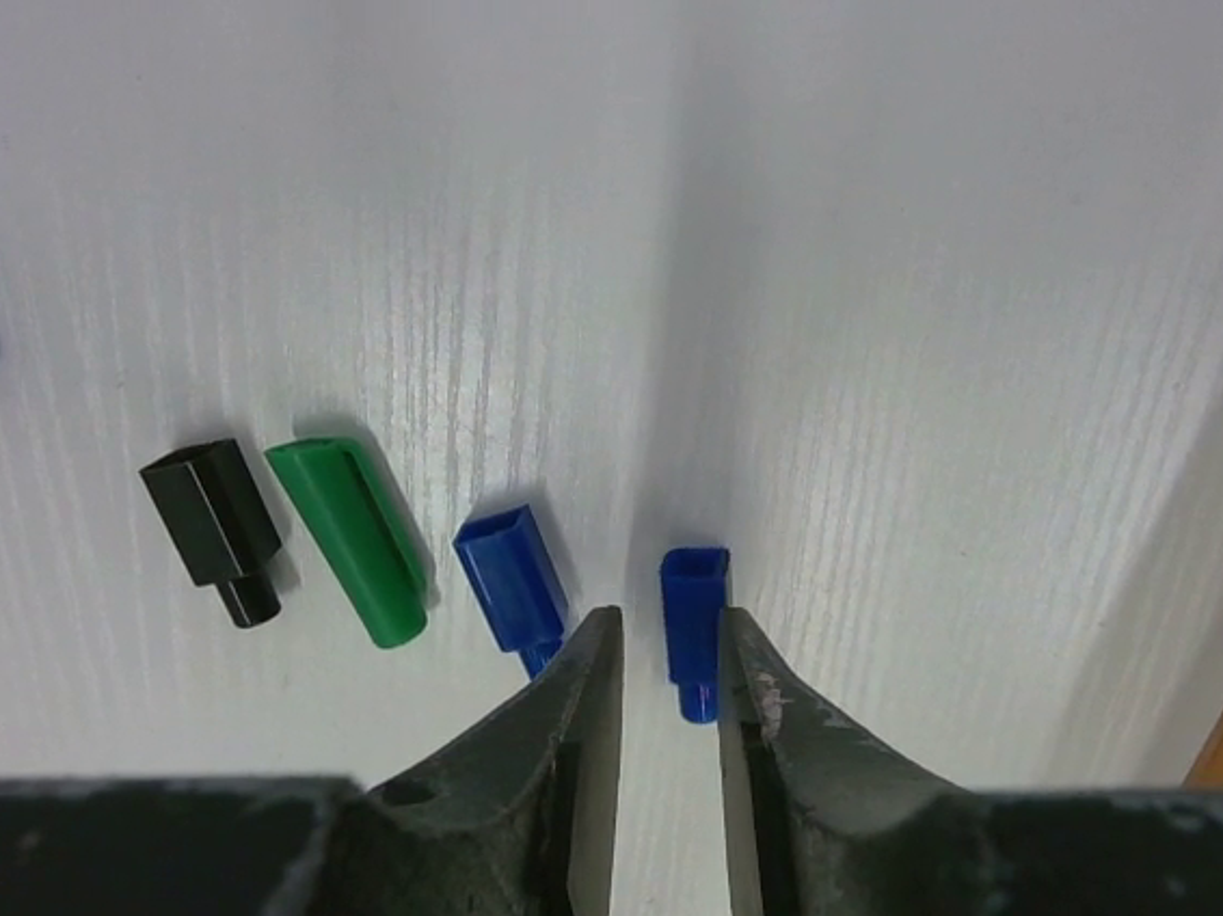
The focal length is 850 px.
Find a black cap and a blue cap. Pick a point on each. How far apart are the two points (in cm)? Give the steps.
Black cap: at (204, 491), depth ≈ 14.4 cm
Blue cap: at (502, 551), depth ≈ 14.8 cm
Difference in the image plane ≈ 5.2 cm
Depth difference = 14.8 - 14.4 = 0.4 cm
Total distance = √(difference in the image plane² + depth difference²) = √(5.2² + 0.4²) = 5.2 cm
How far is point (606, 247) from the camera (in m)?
0.138
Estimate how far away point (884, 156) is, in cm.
13.3
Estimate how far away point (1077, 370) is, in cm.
14.6
